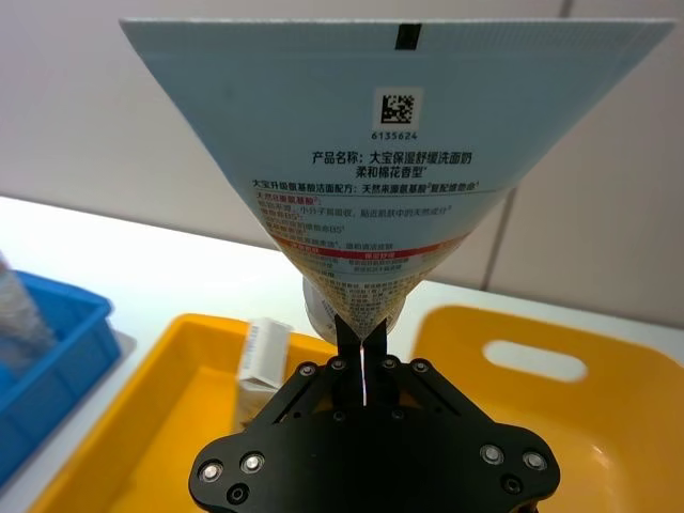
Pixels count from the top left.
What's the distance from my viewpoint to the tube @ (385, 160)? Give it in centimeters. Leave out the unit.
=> 7.7
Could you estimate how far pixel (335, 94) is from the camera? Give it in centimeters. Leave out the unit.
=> 6.8
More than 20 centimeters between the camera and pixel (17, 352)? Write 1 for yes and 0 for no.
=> 1
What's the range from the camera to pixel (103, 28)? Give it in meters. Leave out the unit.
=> 0.421
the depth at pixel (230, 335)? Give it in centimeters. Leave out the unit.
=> 37.4
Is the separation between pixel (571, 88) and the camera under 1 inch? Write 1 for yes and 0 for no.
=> 0
